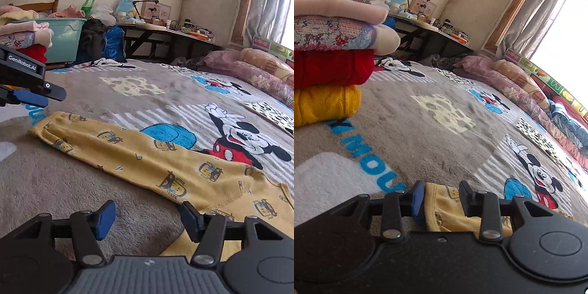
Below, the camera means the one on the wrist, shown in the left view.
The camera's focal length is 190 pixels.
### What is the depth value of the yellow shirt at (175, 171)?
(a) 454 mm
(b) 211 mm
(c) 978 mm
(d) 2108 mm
b

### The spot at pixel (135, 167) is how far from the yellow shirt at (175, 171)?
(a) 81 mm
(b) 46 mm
b

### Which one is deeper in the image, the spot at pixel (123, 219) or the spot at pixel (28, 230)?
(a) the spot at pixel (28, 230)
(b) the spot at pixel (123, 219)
b

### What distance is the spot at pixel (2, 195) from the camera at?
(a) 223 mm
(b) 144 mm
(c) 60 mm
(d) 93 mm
b

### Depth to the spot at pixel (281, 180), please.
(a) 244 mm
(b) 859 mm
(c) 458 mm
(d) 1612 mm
a

